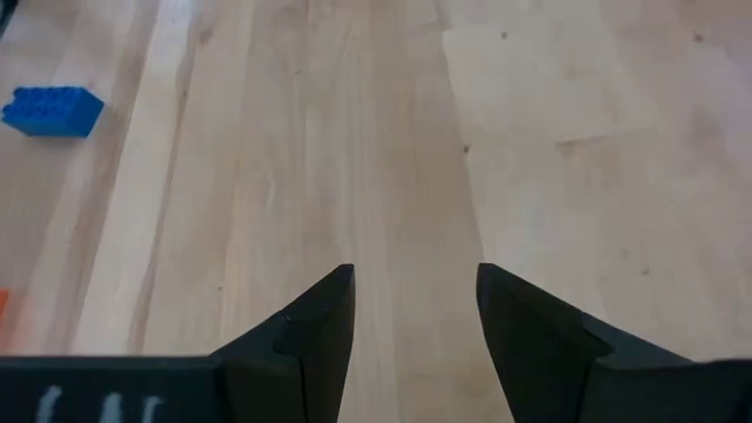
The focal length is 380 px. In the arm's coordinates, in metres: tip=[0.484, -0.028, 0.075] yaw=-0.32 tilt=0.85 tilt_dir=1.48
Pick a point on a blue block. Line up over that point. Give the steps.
Blue block: pixel (55, 111)
Where the gripper would land: (441, 324)
Gap right in the picture: about -0.262 m
Gap up in the picture: about 0.154 m
Picture right, in the arm's axes = (cos(yaw), sin(yaw)) = (cos(-0.32), sin(-0.32)) = (0.949, -0.315)
Picture up, in the arm's axes = (-sin(yaw), cos(yaw)) = (0.315, 0.949)
Move = gap right * picture right + gap up * picture up = -0.262 * (0.949, -0.315) + 0.154 * (0.315, 0.949) = (-0.200, 0.229) m
Target = tip + move = (0.484, -0.028) + (-0.200, 0.229) = (0.284, 0.201) m
Distance to move = sqrt((-0.200)^2 + 0.229^2) = 0.304 m
Lined up already (within 0.02 m)? 0.304 >= 0.02, so no
